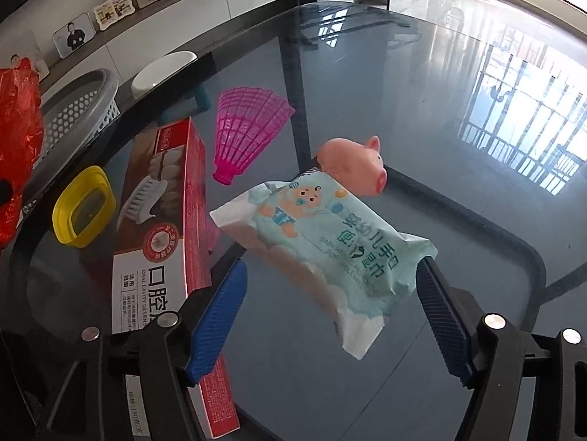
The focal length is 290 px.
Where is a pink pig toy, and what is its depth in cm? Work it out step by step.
Location: (353, 166)
Opposite edges: (319, 169), (383, 165)
Size in pixels = √((383 - 319)² + (169 - 165)²) = 64 px
True size ≈ 3.9 cm
Distance = focal length × true size / size in pixels = 290 × 3.9 / 64 = 17.7 cm
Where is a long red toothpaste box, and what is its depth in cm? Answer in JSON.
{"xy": [162, 232], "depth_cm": 13.9}
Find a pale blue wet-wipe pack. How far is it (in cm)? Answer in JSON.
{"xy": [330, 232], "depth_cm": 14.2}
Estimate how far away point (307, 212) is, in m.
0.150
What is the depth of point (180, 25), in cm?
85.8
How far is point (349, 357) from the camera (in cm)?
13.7
